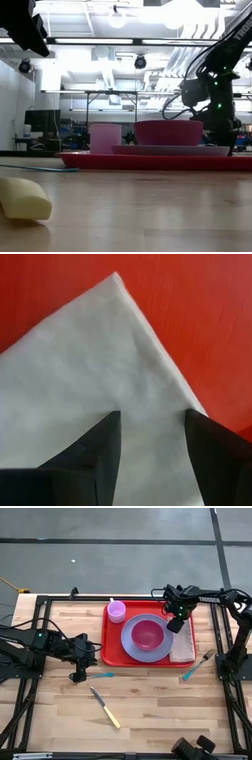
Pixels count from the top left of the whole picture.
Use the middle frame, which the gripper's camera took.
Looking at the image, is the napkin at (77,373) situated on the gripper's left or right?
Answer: That's left.
